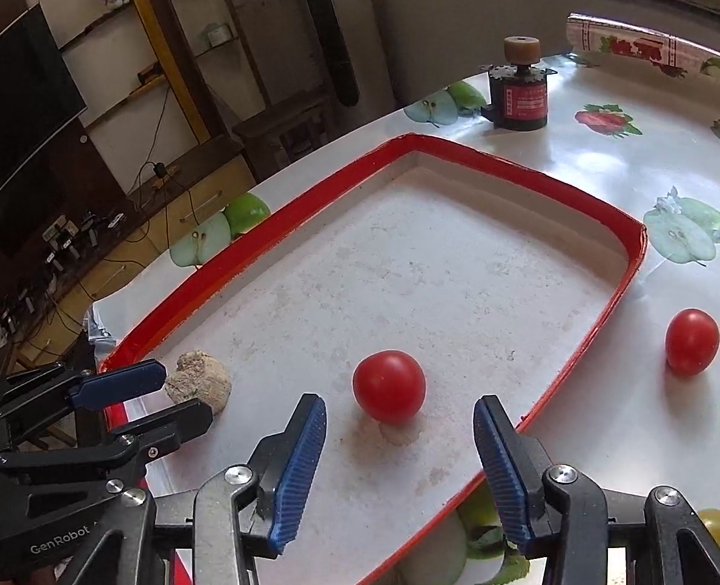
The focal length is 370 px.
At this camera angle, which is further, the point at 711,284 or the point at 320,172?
the point at 320,172

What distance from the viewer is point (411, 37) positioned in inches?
63.31

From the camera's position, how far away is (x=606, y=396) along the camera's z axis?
0.144 metres

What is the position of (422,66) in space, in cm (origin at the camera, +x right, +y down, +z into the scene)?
(30.4, -120.8, 170.4)

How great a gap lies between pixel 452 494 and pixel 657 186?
0.906 feet

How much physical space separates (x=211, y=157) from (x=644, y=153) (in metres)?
1.802

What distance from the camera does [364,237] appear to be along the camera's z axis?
10.16 inches

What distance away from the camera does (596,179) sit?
0.243 m

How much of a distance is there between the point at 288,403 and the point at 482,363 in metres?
0.102

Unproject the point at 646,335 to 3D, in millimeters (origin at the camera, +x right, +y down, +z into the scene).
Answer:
(152, 22, 155)

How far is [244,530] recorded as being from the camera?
64 millimetres

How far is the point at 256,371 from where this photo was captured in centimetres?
20.9

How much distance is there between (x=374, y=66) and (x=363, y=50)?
119mm

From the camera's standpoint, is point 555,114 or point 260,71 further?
point 260,71

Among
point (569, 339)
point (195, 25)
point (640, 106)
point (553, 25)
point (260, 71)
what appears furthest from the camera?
point (260, 71)

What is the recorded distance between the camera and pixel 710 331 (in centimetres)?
11.8

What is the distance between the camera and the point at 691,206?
0.198 meters

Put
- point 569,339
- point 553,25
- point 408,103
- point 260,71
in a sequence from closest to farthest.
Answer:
point 569,339, point 553,25, point 260,71, point 408,103

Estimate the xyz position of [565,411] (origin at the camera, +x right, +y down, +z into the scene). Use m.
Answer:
(0.094, 0.055, 0.147)

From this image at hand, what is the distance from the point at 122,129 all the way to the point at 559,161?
2049mm

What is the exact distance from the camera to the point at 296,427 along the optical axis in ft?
0.330

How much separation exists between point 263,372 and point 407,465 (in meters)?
0.098

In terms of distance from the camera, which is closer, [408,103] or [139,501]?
[139,501]
